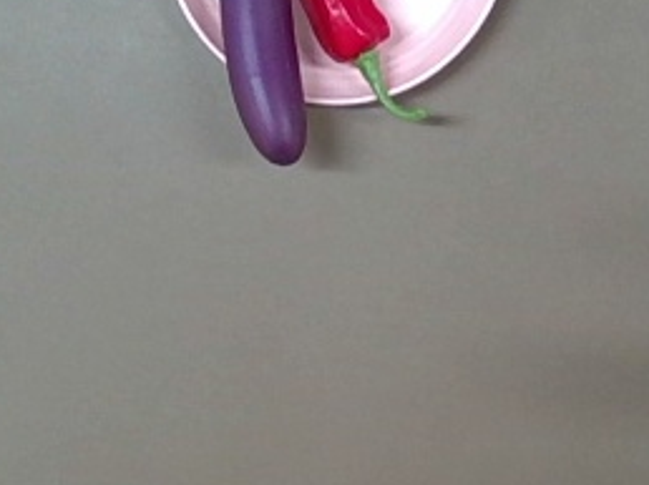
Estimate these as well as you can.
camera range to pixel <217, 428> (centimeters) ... 64
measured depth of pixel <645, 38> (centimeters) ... 56
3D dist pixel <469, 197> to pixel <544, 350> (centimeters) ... 11
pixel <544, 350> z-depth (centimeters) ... 60
